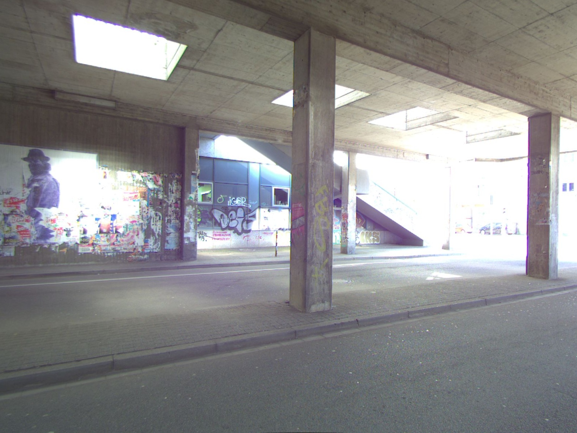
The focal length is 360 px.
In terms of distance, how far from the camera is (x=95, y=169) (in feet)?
37.2

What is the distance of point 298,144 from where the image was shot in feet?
17.7

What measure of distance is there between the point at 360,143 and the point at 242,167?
225 inches

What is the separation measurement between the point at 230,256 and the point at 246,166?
18.1ft

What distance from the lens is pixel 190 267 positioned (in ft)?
35.8

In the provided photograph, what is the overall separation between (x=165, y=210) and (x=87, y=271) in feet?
10.2

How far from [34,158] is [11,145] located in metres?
0.59

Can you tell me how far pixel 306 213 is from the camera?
520cm

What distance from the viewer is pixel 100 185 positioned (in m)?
11.4

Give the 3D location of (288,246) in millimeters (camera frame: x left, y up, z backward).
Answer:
(0, -455, -5551)

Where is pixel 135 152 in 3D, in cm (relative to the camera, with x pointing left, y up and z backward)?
(496, 201, -1187)

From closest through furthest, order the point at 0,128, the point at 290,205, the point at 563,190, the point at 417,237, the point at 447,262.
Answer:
the point at 290,205, the point at 0,128, the point at 447,262, the point at 417,237, the point at 563,190

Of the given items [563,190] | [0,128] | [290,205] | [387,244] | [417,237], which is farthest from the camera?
[563,190]

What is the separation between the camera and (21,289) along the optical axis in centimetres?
735

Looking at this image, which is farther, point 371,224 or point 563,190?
point 563,190

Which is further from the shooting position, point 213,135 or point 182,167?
point 213,135

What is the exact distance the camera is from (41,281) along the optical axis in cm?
833

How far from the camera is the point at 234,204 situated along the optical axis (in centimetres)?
1713

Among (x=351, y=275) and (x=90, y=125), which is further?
(x=90, y=125)

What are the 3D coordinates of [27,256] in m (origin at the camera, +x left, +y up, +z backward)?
(7.45, -1.09, -10.54)

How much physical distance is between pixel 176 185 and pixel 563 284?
11.5m

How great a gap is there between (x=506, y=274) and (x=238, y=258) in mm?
8118

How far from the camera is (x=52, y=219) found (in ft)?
35.5
